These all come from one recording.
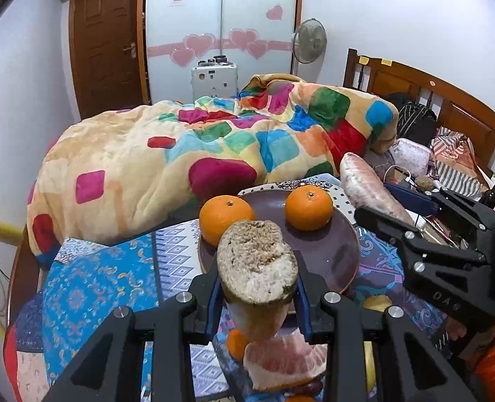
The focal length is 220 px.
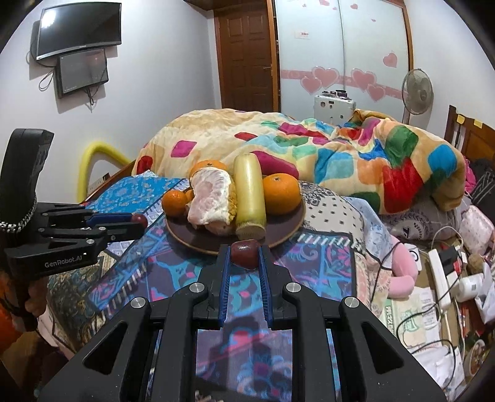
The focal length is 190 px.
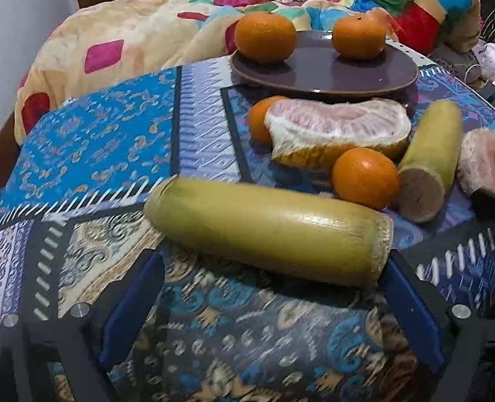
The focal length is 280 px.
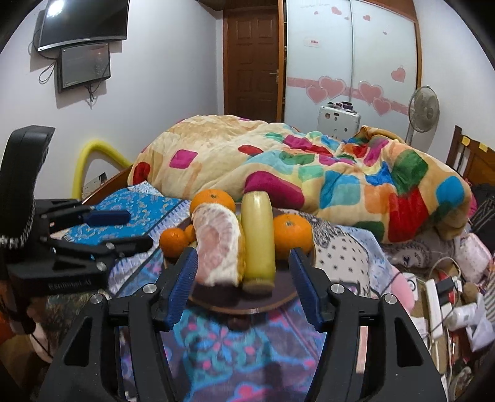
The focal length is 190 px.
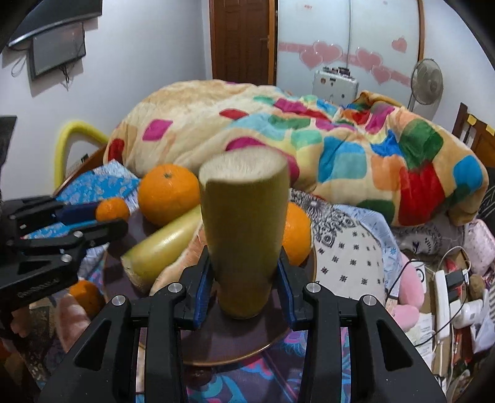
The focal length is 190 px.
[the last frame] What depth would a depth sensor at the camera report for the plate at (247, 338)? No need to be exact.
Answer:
about 0.11 m
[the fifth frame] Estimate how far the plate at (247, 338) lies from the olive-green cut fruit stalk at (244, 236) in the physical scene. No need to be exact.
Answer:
about 0.09 m
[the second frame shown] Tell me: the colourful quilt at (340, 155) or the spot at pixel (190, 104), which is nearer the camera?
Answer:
the colourful quilt at (340, 155)
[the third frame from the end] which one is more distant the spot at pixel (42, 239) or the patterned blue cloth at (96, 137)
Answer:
the patterned blue cloth at (96, 137)
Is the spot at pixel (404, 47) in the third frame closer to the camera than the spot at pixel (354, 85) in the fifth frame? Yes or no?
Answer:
yes
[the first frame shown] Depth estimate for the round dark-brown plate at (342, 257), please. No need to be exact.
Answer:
about 0.23 m
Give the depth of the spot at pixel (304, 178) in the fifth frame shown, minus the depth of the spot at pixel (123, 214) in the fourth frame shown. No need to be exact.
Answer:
0.18 m
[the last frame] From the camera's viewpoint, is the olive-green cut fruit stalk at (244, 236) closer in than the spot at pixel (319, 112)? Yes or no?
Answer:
yes
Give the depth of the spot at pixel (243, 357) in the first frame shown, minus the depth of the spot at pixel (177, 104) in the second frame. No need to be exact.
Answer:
-1.67 m
